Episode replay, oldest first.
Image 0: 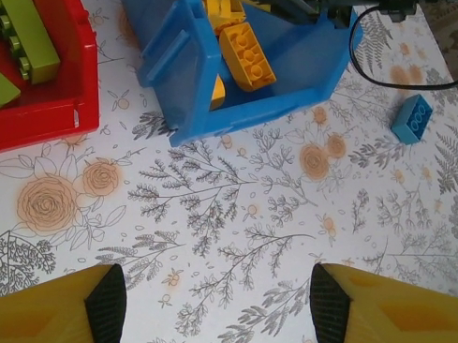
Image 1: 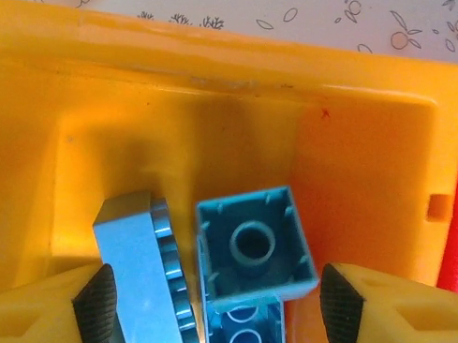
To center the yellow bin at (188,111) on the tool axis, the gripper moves 1.1 centimetres to the left and 2.0 centimetres up.
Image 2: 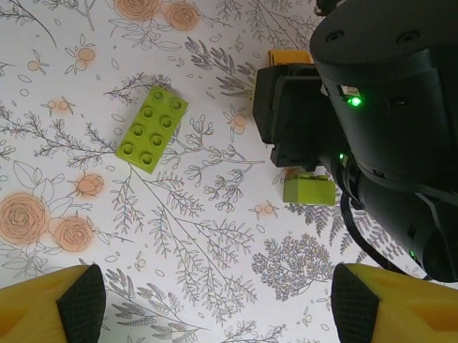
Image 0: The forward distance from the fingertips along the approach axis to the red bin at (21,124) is 14.1 centimetres.
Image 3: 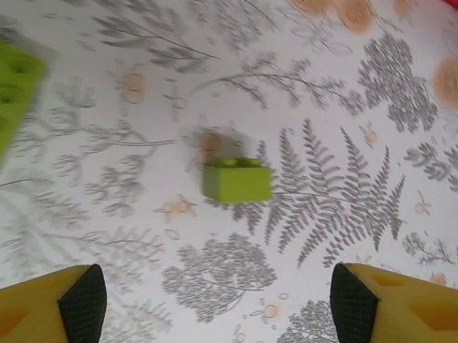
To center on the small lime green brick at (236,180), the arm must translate right.
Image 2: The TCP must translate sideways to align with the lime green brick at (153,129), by 4.7 centimetres to the left.
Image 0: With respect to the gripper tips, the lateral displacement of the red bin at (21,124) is 12.1 centimetres to the left.
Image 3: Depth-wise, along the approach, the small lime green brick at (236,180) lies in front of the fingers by 10.4 centimetres.
